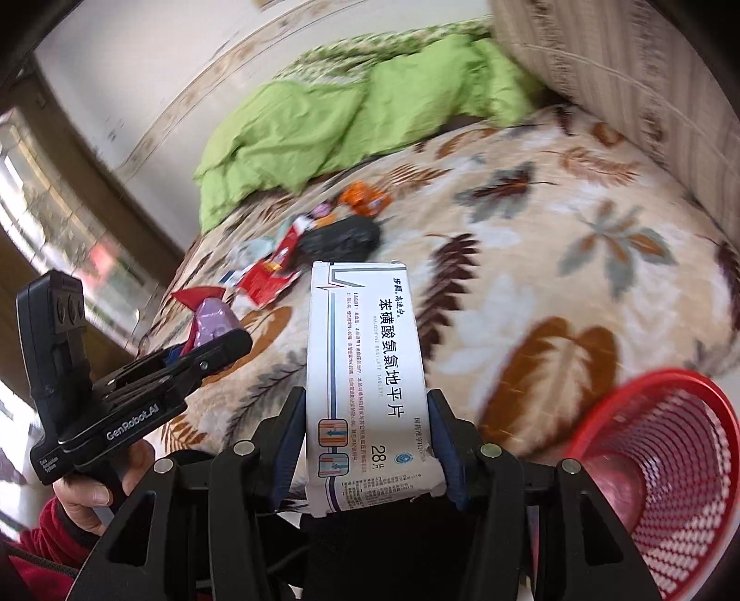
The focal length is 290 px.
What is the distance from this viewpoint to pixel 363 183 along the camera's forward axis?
39.9 cm

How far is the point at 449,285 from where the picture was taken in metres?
0.279

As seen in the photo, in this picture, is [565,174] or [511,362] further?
[565,174]

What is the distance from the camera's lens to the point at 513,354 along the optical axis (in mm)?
207

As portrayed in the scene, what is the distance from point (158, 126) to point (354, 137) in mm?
931

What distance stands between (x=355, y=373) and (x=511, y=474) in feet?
0.247

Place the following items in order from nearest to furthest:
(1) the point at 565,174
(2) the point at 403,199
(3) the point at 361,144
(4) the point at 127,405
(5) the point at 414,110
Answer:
(4) the point at 127,405 → (1) the point at 565,174 → (2) the point at 403,199 → (5) the point at 414,110 → (3) the point at 361,144

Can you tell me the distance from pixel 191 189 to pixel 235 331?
126.1 centimetres

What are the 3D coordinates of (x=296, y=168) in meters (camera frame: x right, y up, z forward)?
(-0.171, 0.376, 0.626)

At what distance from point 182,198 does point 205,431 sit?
1207 mm

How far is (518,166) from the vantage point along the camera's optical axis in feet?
1.171

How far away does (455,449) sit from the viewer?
79 mm

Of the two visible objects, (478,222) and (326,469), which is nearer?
(326,469)

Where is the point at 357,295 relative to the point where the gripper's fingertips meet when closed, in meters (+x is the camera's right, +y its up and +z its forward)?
(-0.005, 0.048, 0.011)

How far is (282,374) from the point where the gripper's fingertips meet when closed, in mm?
205

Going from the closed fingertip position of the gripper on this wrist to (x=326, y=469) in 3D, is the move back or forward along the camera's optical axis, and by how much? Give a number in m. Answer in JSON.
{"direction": "back", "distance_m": 0.030}

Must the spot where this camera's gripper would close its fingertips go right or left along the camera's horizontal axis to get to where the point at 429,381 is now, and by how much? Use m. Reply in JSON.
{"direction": "right", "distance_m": 0.054}

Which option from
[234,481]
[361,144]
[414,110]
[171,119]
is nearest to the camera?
[234,481]

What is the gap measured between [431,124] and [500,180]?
0.325 metres

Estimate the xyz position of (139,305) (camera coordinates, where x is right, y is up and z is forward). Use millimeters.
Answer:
(-946, 58, 918)

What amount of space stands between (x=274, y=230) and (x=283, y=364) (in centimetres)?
37.6

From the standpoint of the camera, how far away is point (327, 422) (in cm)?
10.8

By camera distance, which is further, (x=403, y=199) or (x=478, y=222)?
(x=403, y=199)

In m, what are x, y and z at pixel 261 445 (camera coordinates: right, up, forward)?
(-0.033, -0.040, 0.080)

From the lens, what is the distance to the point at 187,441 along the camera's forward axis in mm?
329

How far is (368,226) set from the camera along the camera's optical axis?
1.182 ft

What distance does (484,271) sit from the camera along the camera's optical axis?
0.880 ft
